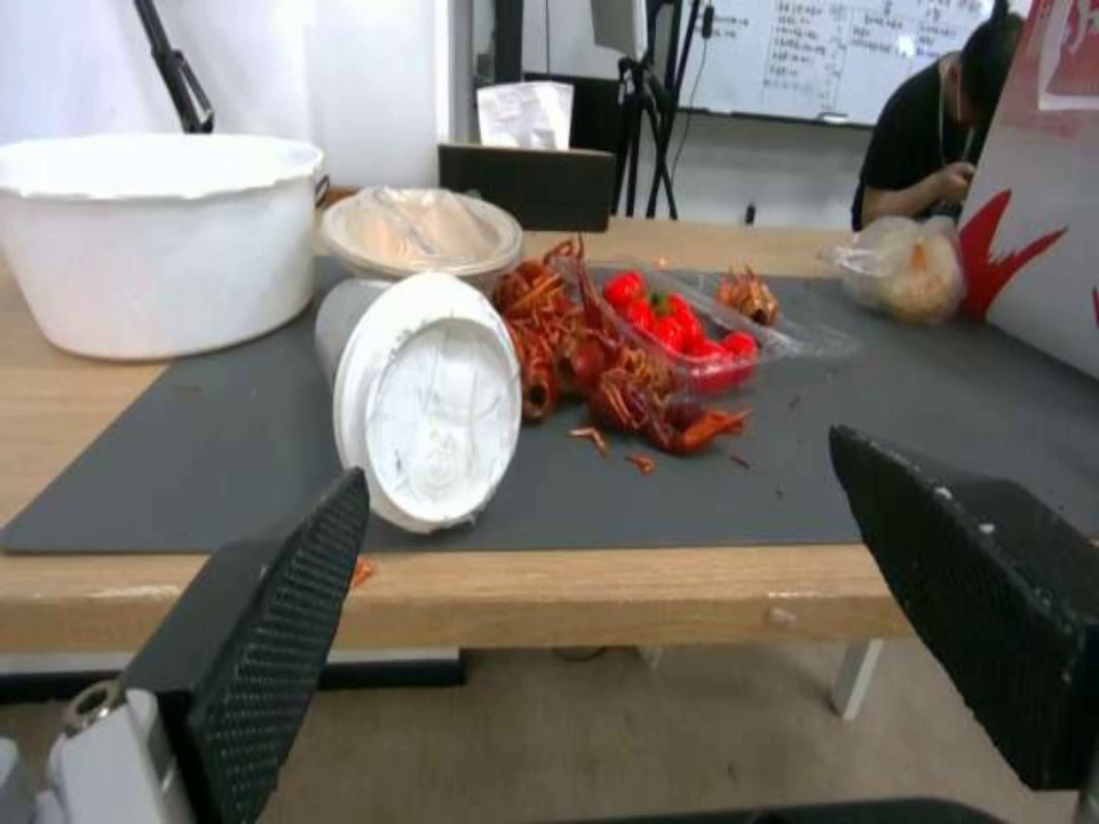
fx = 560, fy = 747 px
Input: How wide is the white lid, for grasping purposes? Spell it out.
Output: Nine centimetres.
Input: Say the depth of the beige lidded bowl. Spell it out.
Output: Forty-seven centimetres.
